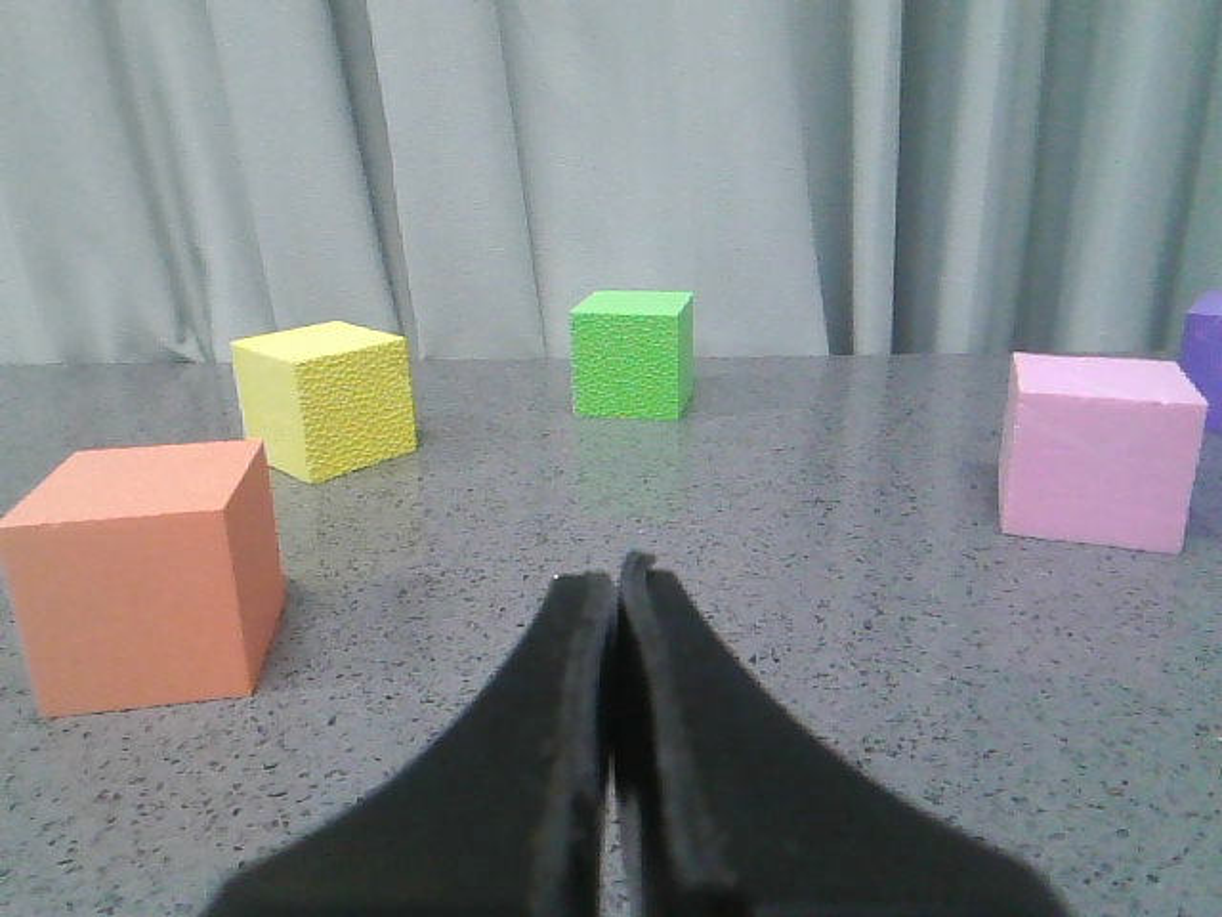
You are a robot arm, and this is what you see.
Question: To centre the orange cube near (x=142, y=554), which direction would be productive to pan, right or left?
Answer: left

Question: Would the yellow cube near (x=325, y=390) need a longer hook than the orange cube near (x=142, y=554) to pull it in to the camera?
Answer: yes

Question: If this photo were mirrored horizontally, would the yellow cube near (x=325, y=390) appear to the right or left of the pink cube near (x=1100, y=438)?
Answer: right

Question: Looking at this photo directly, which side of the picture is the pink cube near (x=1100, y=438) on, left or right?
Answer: right

